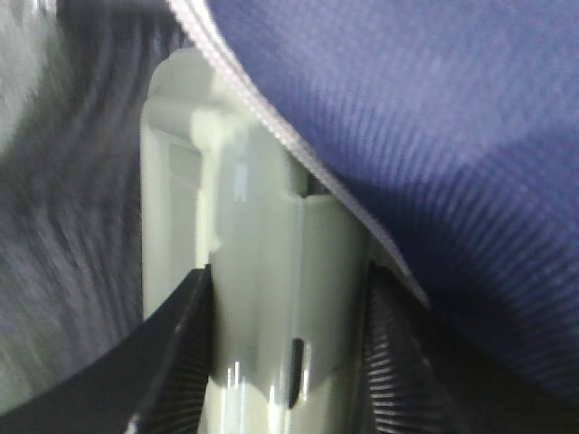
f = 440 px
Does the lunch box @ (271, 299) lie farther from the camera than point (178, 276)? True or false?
False
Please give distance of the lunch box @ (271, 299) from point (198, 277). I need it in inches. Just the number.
0.8
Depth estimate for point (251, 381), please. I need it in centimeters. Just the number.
10.4
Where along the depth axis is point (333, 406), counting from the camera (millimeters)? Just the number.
106
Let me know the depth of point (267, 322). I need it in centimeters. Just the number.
10.0
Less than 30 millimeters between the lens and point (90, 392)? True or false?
False
